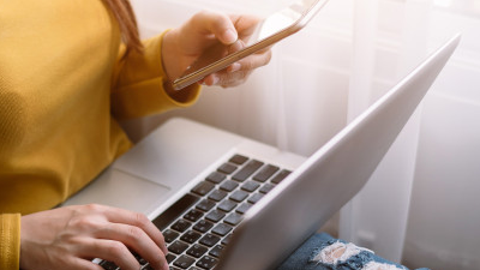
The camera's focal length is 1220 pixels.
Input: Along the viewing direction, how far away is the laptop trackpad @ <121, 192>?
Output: 121.7 cm.
